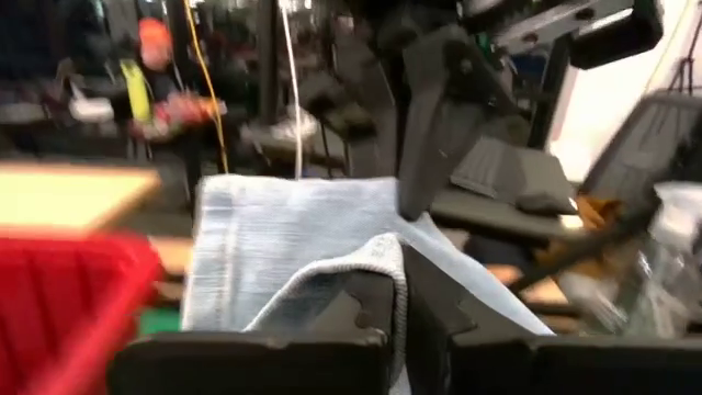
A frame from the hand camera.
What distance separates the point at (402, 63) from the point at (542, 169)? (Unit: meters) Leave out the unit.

0.896

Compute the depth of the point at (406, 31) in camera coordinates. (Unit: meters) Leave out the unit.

0.182

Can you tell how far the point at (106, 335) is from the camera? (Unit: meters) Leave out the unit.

0.203

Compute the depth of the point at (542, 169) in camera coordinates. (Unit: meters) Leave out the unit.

0.947

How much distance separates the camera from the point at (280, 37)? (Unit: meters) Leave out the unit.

0.813

